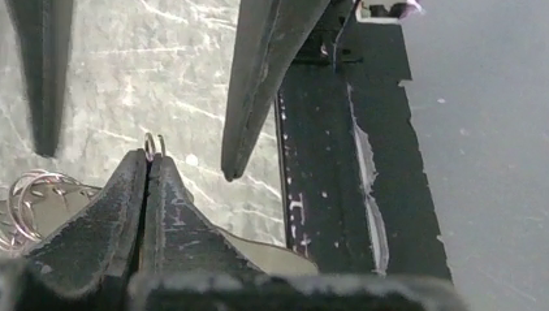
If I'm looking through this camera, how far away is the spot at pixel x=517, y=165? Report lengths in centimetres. Maybe 51.3 centimetres.
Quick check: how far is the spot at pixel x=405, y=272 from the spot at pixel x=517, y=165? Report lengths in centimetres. I get 14.5 centimetres.
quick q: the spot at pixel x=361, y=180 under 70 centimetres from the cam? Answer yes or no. Yes.
